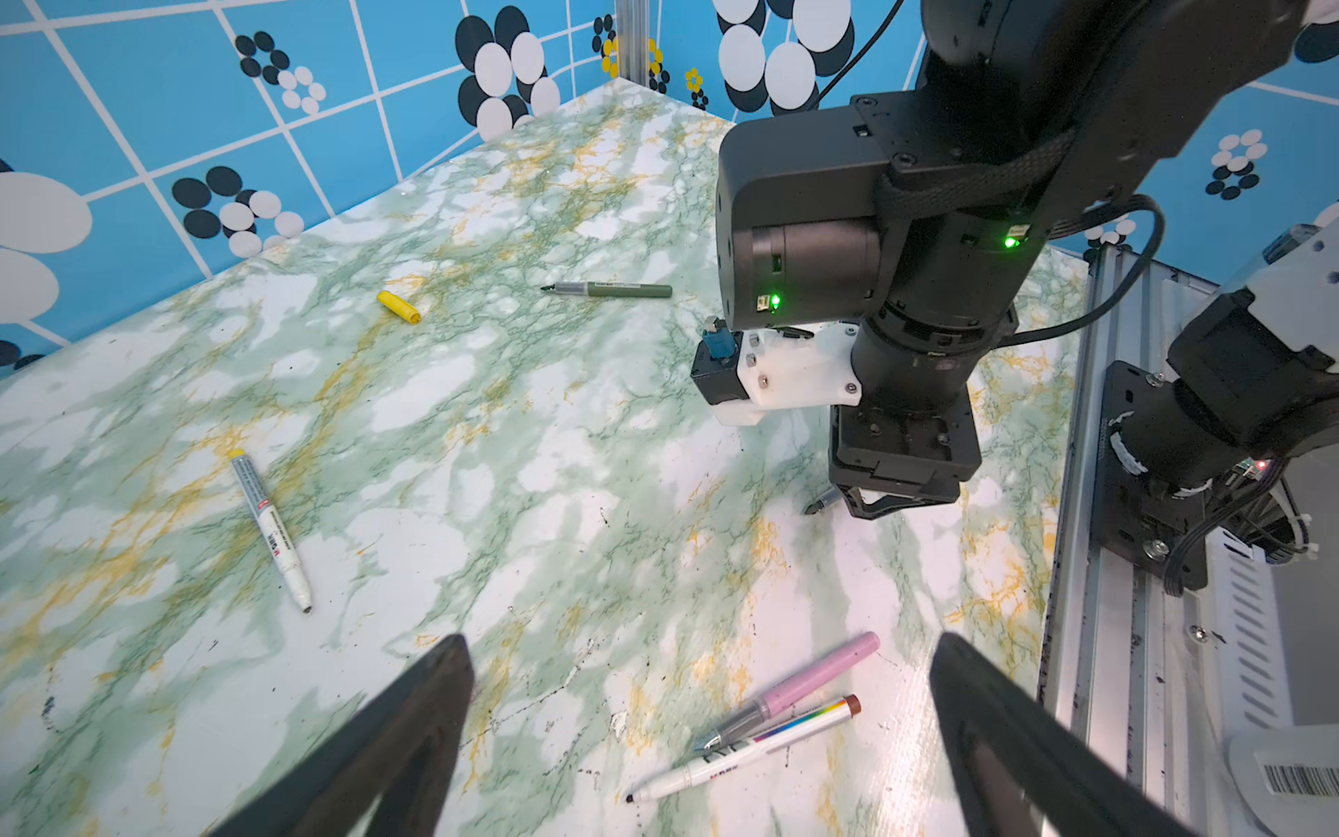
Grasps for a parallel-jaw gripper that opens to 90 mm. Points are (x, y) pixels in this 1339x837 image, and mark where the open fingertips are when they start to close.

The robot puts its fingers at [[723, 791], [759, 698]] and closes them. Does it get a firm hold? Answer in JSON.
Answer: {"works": false, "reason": "finger_hits_object"}

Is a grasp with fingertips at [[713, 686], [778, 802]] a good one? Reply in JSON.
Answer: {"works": true}

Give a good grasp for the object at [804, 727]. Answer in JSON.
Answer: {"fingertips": [[748, 676], [792, 778]]}

